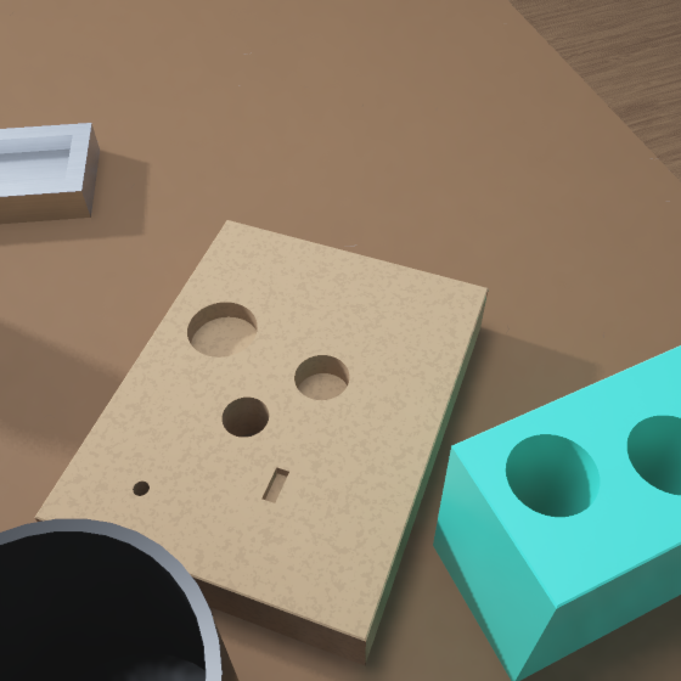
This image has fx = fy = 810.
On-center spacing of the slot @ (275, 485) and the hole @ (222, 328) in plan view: 6.7 cm
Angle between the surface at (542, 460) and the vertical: 0 degrees
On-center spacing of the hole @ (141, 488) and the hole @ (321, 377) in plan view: 7.1 cm
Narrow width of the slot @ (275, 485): 0.5 cm
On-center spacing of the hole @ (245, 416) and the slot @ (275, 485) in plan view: 2.8 cm
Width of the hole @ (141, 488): 0.5 cm
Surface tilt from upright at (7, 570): 0 degrees
